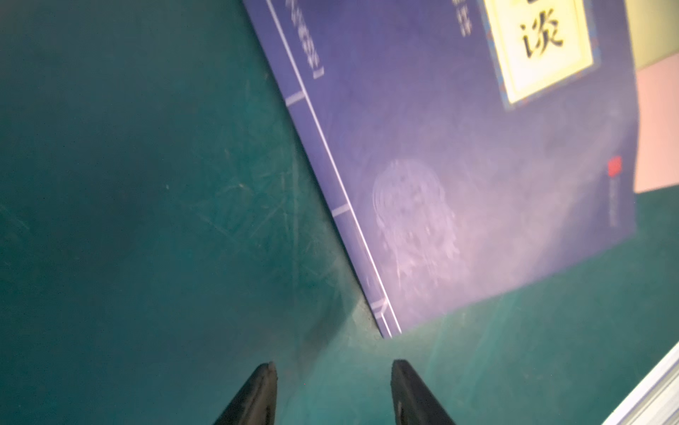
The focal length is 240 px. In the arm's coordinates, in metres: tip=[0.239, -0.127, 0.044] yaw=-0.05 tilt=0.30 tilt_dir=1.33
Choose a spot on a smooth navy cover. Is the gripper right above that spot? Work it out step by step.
Smooth navy cover: at (477, 192)
Where the gripper would land: (333, 306)
Error right in the picture ≈ 0.067 m
Error up in the picture ≈ 0.057 m
Picture right, in the arm's axes = (cos(yaw), sin(yaw)) = (cos(-0.05), sin(-0.05)) = (0.999, -0.050)
Picture up, in the arm's axes = (-sin(yaw), cos(yaw)) = (0.050, 0.999)
Move = error right × picture right + error up × picture up = 0.067 × (0.999, -0.050) + 0.057 × (0.050, 0.999) = (0.070, 0.054) m
New position = tip + move = (0.239, -0.127) + (0.070, 0.054) = (0.309, -0.073) m
Distance to move = √(0.070² + 0.054²) = 0.088 m
Lined up (within 0.02 m)? 0.088 ≥ 0.02, so no
